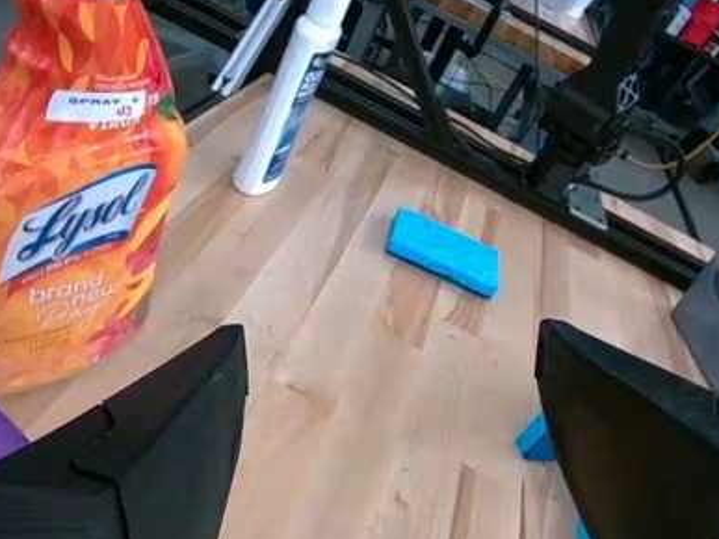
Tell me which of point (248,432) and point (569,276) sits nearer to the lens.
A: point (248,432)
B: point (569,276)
A: point (248,432)
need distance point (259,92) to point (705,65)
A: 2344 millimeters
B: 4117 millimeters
B: 4117 millimeters
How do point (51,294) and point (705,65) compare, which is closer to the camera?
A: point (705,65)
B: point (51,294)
B: point (51,294)
